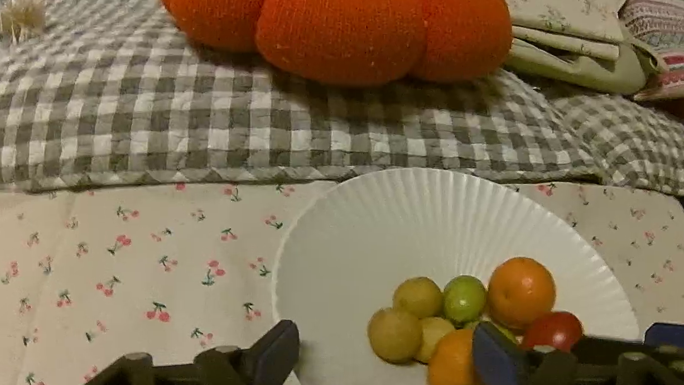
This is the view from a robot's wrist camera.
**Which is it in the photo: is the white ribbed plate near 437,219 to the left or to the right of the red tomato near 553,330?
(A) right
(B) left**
(B)

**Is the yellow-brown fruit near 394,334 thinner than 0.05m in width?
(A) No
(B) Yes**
(B)

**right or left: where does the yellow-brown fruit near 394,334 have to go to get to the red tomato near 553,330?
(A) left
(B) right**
(B)

